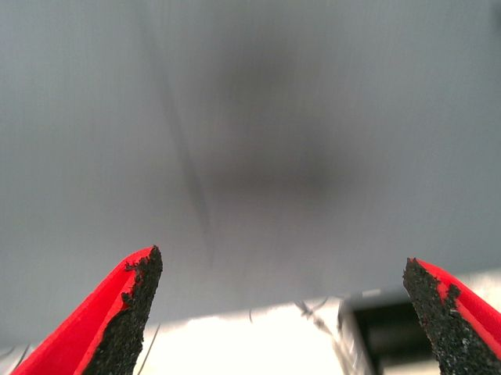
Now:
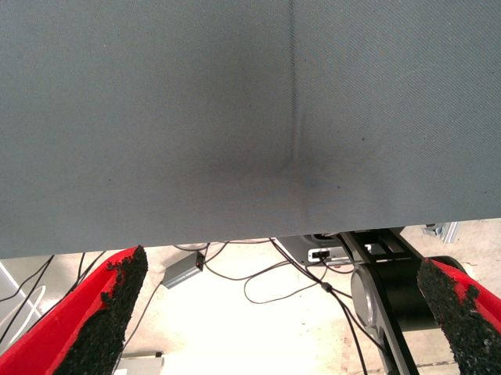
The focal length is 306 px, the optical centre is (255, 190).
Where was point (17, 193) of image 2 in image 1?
out of view
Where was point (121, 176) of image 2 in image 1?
[60, 289]
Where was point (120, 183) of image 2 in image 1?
[60, 295]
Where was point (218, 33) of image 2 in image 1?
[120, 176]
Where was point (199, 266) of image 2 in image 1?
hidden
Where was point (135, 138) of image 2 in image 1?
[66, 260]
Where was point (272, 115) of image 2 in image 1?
[186, 232]
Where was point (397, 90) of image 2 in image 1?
[298, 202]
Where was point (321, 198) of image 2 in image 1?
[250, 292]
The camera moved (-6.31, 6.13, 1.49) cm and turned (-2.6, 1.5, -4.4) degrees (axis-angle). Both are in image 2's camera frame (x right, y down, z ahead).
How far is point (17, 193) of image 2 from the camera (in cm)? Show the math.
Match in image 1: out of view, so can't triangulate
Estimated depth ≈ 21.0 cm
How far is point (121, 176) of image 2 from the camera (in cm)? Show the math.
Match in image 1: (60, 289)
Lens distortion: small
Without the rotation = (60, 289) rotated by (2.6, -1.5, 4.4) degrees = (45, 260)
Disparity in y = 260 - 176 = 84 px
Pixels from centre = 260 - 190 = 70 px
Depth = (focal length × move down - pixels from centre × move ahead) / disparity = (306 × 6.13 - 70 × 1.49) / 84 = (1875.78 - 104.3) / 84 = 1771.48 / 84 = 21.1 cm
